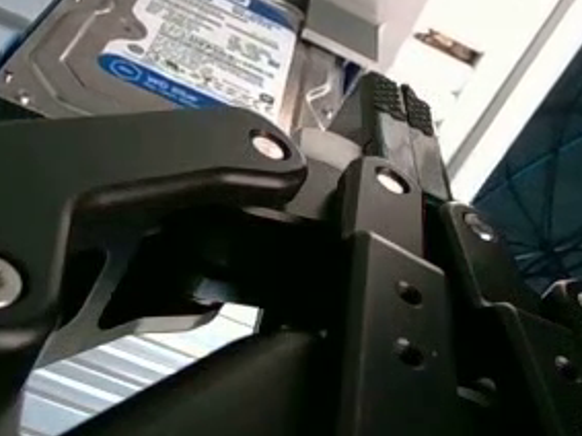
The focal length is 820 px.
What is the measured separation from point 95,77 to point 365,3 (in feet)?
0.489

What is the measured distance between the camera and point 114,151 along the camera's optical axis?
9.8cm

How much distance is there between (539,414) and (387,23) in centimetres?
29.2

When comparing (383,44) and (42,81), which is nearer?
(42,81)

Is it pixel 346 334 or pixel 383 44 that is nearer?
pixel 346 334

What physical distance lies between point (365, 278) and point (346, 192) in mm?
26

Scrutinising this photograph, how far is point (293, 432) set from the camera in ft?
0.257

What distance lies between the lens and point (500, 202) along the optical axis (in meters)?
1.390

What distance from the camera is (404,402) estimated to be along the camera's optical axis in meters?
0.078

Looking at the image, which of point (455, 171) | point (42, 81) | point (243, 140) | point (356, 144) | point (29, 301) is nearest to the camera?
point (29, 301)

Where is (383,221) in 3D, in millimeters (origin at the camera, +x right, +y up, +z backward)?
(13, 0, -111)

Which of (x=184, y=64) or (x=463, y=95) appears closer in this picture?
(x=184, y=64)

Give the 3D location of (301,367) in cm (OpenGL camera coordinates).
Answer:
(0.1, -1.6, -8.7)

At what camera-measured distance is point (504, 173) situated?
1.357 m

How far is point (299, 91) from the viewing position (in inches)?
11.57

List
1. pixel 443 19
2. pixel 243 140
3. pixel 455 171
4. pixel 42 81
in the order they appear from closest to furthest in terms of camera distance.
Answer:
pixel 243 140 < pixel 42 81 < pixel 443 19 < pixel 455 171

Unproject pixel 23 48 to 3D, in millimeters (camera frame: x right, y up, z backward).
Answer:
(-78, 50, -240)

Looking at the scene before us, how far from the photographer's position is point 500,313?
10.0 cm

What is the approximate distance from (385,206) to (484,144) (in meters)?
0.292

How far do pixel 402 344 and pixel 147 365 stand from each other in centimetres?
43.4

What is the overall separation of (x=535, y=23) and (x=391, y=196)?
27.0cm

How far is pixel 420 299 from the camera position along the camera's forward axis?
96mm

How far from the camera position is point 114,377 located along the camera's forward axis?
51.3 cm
